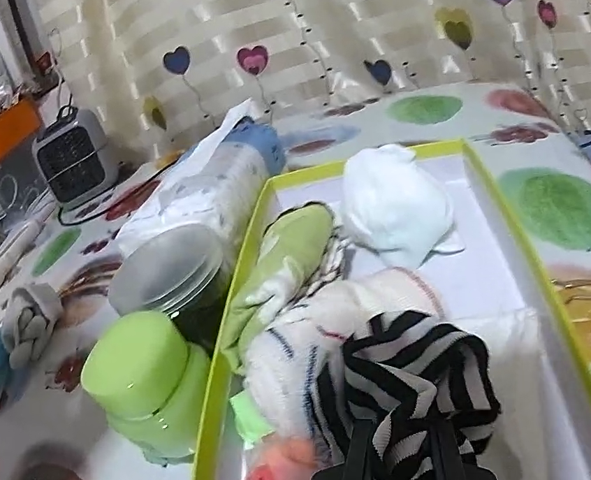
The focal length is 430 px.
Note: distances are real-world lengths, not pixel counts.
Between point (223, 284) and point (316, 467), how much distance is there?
119 mm

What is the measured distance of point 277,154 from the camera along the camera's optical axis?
1.172 ft

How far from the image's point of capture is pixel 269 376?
0.14 metres

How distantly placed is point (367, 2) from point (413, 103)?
0.735 ft

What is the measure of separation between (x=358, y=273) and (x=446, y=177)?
0.12m

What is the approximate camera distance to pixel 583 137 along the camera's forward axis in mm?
599

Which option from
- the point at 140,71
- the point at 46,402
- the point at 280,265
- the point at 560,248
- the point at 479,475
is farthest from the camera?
the point at 140,71

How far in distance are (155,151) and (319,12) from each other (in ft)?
1.21

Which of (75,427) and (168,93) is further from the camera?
(168,93)

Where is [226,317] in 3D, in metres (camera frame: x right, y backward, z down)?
(-0.034, -0.204, 0.036)

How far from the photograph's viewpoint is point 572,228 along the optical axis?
0.765ft

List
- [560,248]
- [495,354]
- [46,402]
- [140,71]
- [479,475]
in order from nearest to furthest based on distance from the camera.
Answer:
[479,475]
[495,354]
[560,248]
[46,402]
[140,71]

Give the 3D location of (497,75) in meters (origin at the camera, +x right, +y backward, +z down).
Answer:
(0.299, -0.597, -0.277)

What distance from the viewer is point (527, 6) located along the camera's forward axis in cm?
51.2

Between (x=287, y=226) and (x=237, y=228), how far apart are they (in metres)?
0.04

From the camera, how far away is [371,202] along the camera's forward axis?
23.4 cm

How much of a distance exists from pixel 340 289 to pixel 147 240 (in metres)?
0.17

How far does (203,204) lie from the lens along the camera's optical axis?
0.26m

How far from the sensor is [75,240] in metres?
0.50

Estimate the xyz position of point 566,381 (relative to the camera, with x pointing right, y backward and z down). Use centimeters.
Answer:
(10.5, -13.7, 5.3)

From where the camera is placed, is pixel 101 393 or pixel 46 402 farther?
pixel 46 402

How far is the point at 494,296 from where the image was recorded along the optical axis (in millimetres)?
208

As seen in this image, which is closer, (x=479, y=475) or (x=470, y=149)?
(x=479, y=475)
